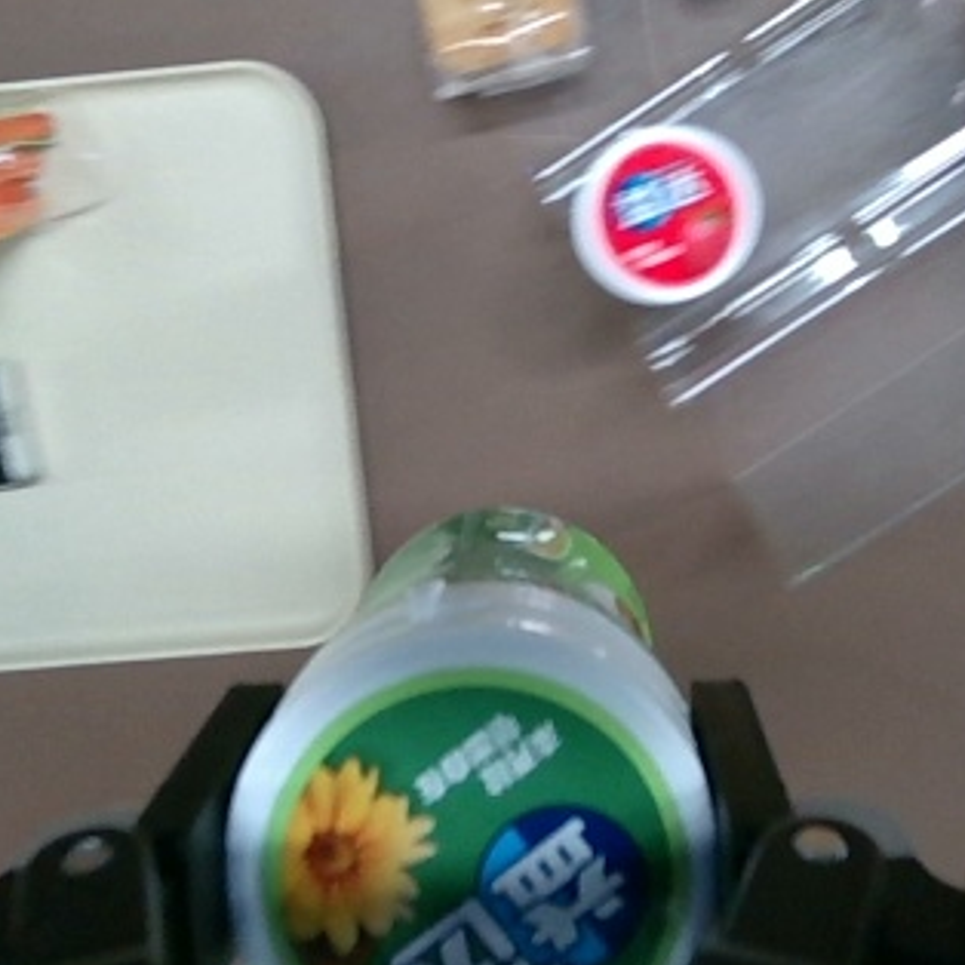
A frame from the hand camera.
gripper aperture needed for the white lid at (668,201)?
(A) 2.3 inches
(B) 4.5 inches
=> (A)
